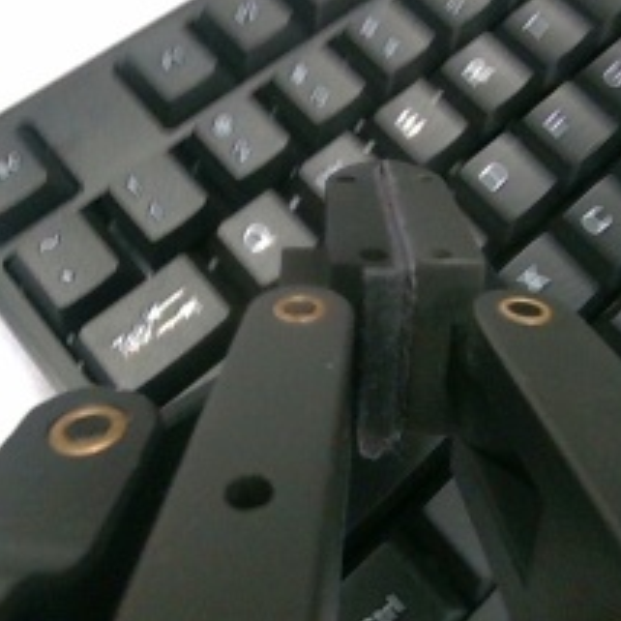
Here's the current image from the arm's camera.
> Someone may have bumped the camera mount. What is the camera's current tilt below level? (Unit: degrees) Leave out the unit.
72
